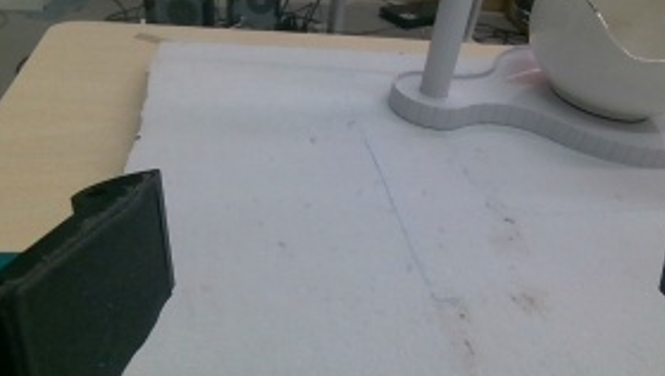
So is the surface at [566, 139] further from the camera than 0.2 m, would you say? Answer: yes
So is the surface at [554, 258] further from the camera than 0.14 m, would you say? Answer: yes
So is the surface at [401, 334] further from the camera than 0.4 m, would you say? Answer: no
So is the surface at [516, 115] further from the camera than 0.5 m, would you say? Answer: no
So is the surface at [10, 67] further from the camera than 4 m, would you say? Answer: no
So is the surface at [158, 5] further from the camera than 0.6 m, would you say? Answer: yes
